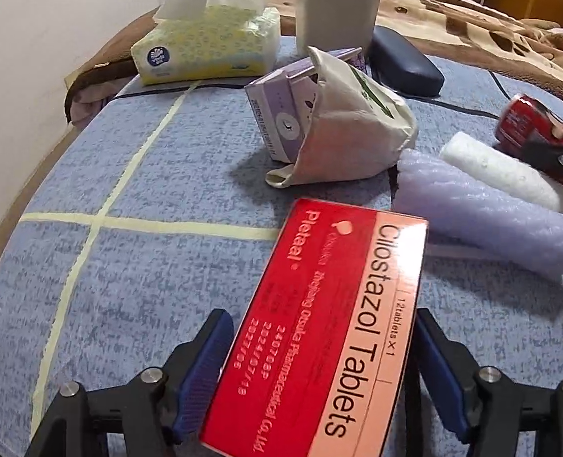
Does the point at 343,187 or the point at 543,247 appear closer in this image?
the point at 543,247

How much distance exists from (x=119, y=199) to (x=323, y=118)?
0.127 m

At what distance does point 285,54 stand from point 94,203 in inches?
9.25

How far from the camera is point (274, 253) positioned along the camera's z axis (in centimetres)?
11.9

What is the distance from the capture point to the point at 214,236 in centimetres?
14.7

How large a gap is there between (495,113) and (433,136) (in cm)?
10.3

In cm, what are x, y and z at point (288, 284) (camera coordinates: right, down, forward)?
(0.2, 2.0, 11.0)

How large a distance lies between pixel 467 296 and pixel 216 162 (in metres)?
0.156

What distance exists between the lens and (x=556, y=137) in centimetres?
13.2

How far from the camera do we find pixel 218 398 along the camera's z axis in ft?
0.290

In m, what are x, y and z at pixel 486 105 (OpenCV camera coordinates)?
(0.192, -0.121, 0.228)

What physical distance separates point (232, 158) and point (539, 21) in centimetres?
205.4

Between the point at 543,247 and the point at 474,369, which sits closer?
the point at 474,369

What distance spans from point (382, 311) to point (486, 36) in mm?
873

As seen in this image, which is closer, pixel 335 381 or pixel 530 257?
pixel 335 381

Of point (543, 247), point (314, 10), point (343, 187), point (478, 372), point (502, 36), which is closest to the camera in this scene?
point (478, 372)

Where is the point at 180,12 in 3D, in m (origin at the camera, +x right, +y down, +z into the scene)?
(-0.097, -0.190, 0.213)

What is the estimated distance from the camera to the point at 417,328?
0.097 meters

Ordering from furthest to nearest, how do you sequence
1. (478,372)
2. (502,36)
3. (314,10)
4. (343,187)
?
(502,36) → (314,10) → (343,187) → (478,372)

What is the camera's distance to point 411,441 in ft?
0.285

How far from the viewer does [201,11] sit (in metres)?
0.210

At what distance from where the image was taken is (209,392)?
0.087 m

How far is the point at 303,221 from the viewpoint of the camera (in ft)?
0.412
